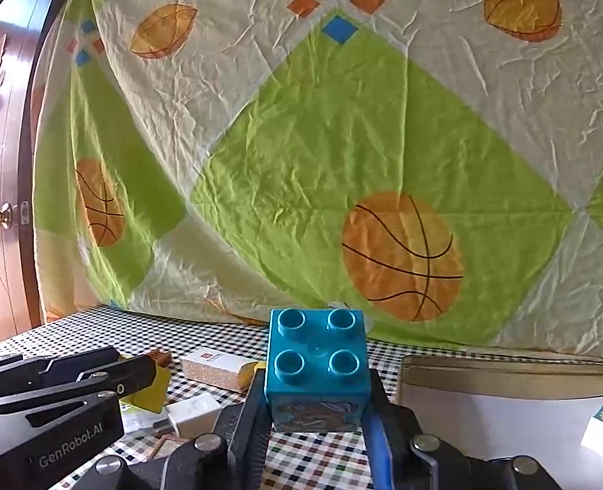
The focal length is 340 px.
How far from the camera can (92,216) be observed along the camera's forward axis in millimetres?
528

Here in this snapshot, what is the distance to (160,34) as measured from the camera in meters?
0.47

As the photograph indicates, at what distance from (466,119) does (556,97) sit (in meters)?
0.15

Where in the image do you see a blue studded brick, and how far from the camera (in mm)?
(318, 369), 94 mm

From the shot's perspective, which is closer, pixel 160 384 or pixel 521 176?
pixel 160 384

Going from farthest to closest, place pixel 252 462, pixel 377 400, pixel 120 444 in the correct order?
pixel 120 444
pixel 377 400
pixel 252 462

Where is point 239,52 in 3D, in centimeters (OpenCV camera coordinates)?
(-9.2, -28.7, 43.2)

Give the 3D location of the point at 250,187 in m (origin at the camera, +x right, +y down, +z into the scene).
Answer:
(-0.069, -0.078, 0.447)

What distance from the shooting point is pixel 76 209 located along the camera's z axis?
55.5 cm

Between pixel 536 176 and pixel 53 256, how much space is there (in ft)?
2.88

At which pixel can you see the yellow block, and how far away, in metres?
(155, 391), 0.177 metres

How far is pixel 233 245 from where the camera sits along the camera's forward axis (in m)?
0.49

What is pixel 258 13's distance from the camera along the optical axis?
0.42 metres

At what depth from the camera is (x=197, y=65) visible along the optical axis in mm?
451

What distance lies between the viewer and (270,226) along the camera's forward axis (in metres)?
0.45

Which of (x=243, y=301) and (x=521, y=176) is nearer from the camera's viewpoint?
(x=521, y=176)

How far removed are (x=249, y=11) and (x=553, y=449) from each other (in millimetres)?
656

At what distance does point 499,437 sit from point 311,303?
0.31 m

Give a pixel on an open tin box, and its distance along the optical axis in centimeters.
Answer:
[518, 366], 27.2 centimeters

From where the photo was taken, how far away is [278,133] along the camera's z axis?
42.7 cm
